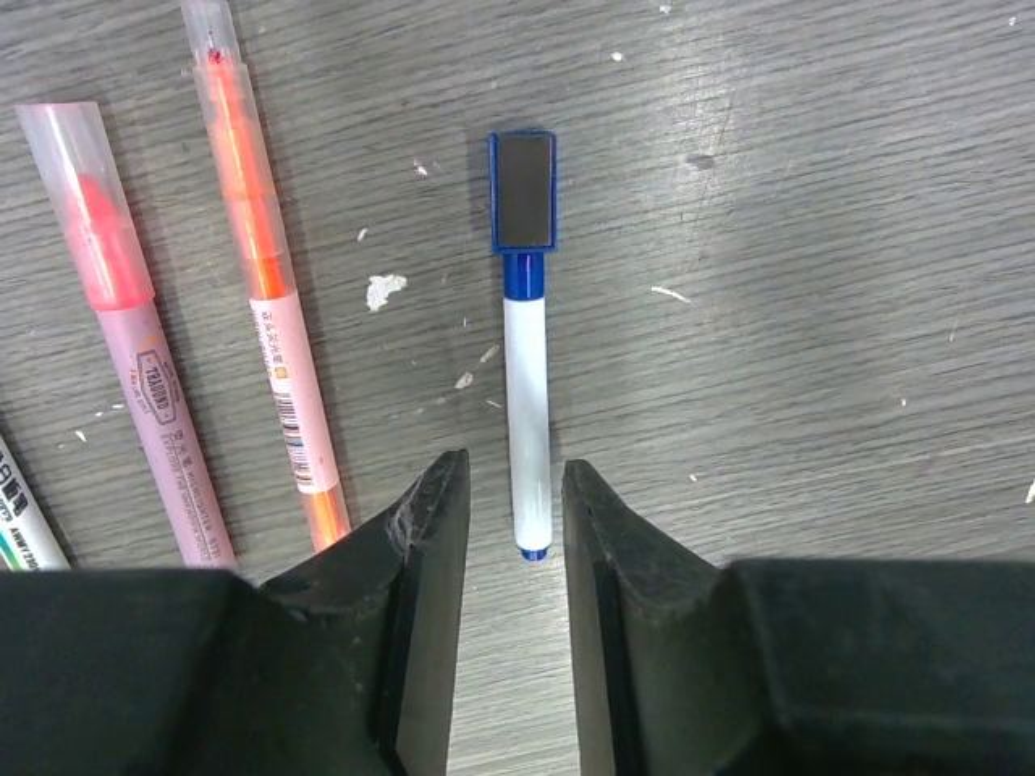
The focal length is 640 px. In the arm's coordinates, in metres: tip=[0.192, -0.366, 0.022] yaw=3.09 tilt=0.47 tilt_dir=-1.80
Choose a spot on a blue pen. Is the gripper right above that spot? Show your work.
Blue pen: at (523, 157)
Spot straight below the gripper: (507, 454)
Error right in the image ≈ 0.002 m
Error up in the image ≈ 0.068 m
Image right, in the arm's axes = (cos(yaw), sin(yaw)) = (cos(3.09), sin(3.09)) = (-0.999, 0.052)
Image up, in the arm's axes = (-sin(yaw), cos(yaw)) = (-0.052, -0.999)
Move = error right × image right + error up × image up = 0.002 × (-0.999, 0.052) + 0.068 × (-0.052, -0.999) = (-0.006, -0.068) m
Goal = tip + move = (0.192, -0.366) + (-0.006, -0.068) = (0.186, -0.434) m
Distance to move = √((-0.006)² + (-0.068)²) = 0.068 m
Lined up (within 0.02 m)? 0.068 ≥ 0.02, so no
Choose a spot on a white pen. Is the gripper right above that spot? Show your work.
White pen: at (29, 548)
Spot straight below the gripper: (507, 454)
Error right in the image ≈ -0.117 m
Error up in the image ≈ -0.022 m
Image right, in the arm's axes = (cos(yaw), sin(yaw)) = (cos(3.09), sin(3.09)) = (-0.999, 0.052)
Image up, in the arm's axes = (-sin(yaw), cos(yaw)) = (-0.052, -0.999)
Move = error right × image right + error up × image up = -0.117 × (-0.999, 0.052) + (-0.022) × (-0.052, -0.999) = (0.118, 0.016) m
Goal = tip + move = (0.192, -0.366) + (0.118, 0.016) = (0.310, -0.350) m
Distance to move = √(0.118² + 0.016²) = 0.119 m
Lined up (within 0.02 m)? 0.119 ≥ 0.02, so no
